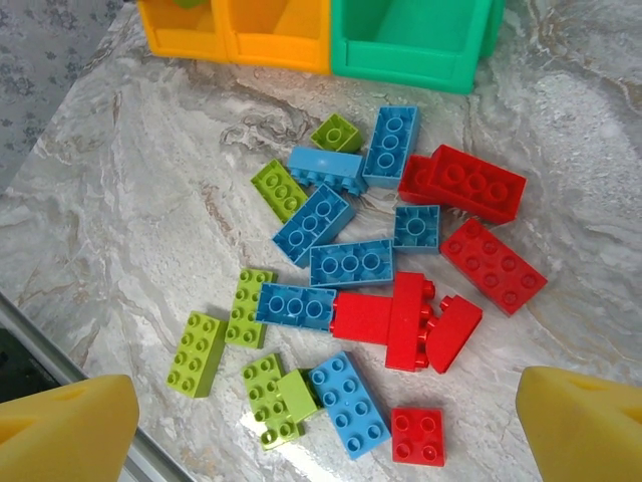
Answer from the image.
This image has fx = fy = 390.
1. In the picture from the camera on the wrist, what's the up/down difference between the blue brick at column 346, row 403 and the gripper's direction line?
140 millimeters down
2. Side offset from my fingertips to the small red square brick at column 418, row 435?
60 millimeters right
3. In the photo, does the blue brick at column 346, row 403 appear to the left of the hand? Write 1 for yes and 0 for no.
0
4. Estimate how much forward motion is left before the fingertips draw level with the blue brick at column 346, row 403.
approx. 123 millimeters
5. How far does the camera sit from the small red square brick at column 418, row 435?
approx. 244 millimeters
